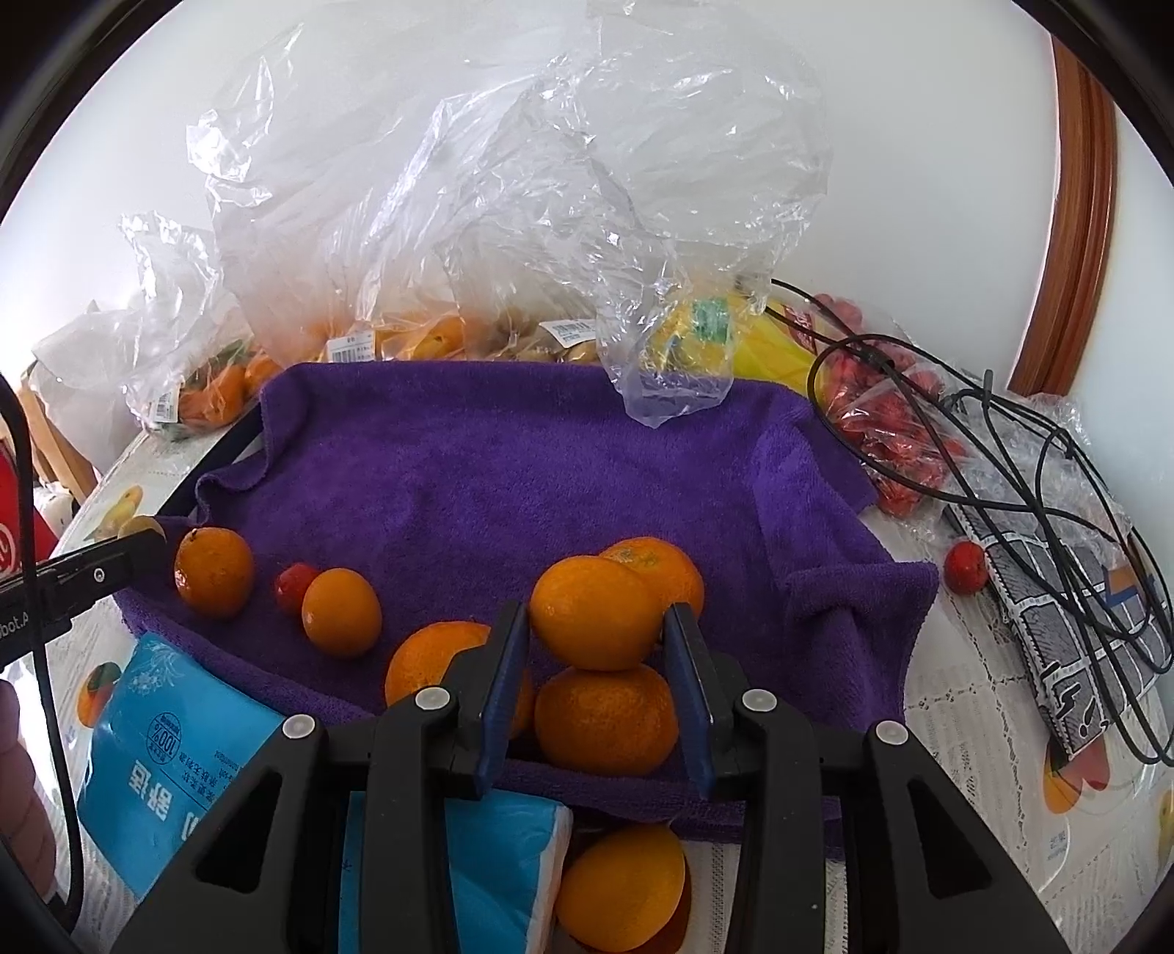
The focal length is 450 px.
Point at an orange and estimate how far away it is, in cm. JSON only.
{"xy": [593, 610], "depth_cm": 10.7}
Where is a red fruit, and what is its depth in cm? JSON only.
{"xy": [963, 571], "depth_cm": 16.5}
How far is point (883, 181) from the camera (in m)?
0.254
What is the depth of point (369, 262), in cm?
22.1
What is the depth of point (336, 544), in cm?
19.1
